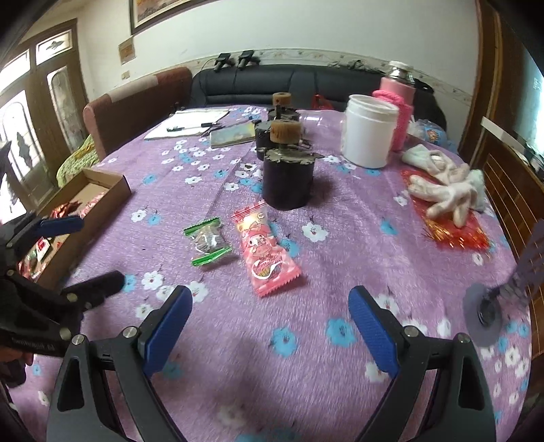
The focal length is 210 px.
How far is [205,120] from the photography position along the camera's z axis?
48.5 cm

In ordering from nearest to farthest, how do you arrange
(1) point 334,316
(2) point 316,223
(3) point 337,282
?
1. (1) point 334,316
2. (3) point 337,282
3. (2) point 316,223

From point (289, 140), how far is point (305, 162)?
0.097ft

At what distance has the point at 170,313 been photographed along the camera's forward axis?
0.085m

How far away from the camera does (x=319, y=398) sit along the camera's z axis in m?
0.111

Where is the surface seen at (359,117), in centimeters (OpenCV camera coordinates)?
(13.0, -16.2, 25.4)

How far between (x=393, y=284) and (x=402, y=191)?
0.536 feet

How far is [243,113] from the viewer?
0.501 m

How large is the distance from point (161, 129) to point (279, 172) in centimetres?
45.9

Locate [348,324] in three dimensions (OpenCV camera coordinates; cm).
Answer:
(6.4, 7.8, 15.0)

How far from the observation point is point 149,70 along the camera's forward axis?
143.1 cm

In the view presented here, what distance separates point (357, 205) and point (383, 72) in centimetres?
142.4

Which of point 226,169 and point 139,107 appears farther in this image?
point 139,107

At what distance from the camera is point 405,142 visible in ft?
1.146

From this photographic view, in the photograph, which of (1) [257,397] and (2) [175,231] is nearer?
(1) [257,397]

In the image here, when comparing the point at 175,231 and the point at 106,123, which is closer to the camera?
the point at 175,231

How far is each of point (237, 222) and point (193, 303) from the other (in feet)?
0.308

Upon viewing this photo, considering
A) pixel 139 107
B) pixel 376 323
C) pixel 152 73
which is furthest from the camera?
pixel 152 73

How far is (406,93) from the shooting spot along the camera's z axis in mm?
258

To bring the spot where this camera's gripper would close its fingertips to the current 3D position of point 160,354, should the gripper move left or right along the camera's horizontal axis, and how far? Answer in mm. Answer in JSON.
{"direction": "left", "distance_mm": 48}

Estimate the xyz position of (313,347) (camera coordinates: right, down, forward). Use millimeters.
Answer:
(33, 92, 140)

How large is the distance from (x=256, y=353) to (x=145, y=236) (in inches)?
7.31

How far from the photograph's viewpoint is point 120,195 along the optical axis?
258mm

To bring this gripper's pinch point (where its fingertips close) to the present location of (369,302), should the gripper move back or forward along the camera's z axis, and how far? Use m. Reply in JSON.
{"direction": "back", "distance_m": 0.038}

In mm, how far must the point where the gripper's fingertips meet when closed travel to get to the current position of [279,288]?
52

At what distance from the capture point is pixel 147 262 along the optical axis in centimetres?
19.7

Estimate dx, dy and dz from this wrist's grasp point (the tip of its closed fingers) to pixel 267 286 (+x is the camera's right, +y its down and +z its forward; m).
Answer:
(-0.004, 0.012, 0.043)
